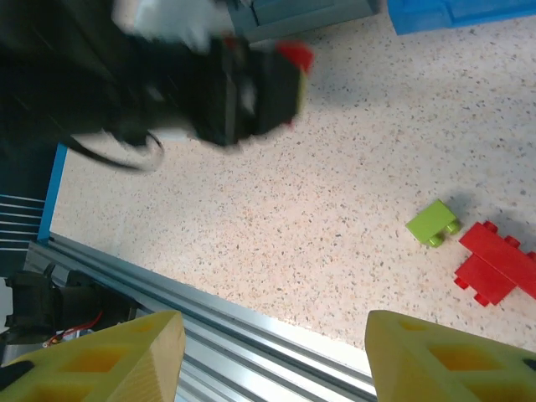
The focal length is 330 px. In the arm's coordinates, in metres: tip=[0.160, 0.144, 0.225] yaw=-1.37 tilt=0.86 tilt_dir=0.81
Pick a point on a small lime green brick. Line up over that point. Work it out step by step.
Small lime green brick: at (432, 223)
Spot straight below the gripper: (420, 290)
Gap right in the image ≈ 0.020 m
Gap up in the image ≈ 0.051 m
Image right, in the arm's axes = (cos(yaw), sin(yaw)) = (cos(-1.37), sin(-1.37)) = (0.199, -0.980)
Image up, in the arm's axes = (-sin(yaw), cos(yaw)) = (0.980, 0.199)
Move = gap right × image right + gap up × image up = 0.020 × (0.199, -0.980) + 0.051 × (0.980, 0.199) = (0.054, -0.009) m
Goal = tip + move = (0.160, 0.144) + (0.054, -0.009) = (0.214, 0.135) m
Length of the move = √(0.054² + (-0.009)²) = 0.055 m
Lined up before moving (within 0.02 m)? 0.055 ≥ 0.02, so no
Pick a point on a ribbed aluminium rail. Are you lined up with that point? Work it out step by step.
Ribbed aluminium rail: at (251, 310)
Spot straight below the gripper: (420, 290)
Gap right in the image ≈ -0.173 m
Gap up in the image ≈ -0.024 m
Image right, in the arm's axes = (cos(yaw), sin(yaw)) = (cos(-1.37), sin(-1.37)) = (0.199, -0.980)
Image up, in the arm's axes = (-sin(yaw), cos(yaw)) = (0.980, 0.199)
Move = gap right × image right + gap up × image up = -0.173 × (0.199, -0.980) + (-0.024) × (0.980, 0.199) = (-0.058, 0.165) m
Goal = tip + move = (0.160, 0.144) + (-0.058, 0.165) = (0.102, 0.309) m
Length of the move = √((-0.058)² + 0.165²) = 0.175 m
Lined up (within 0.02 m)? 0.175 ≥ 0.02, so no
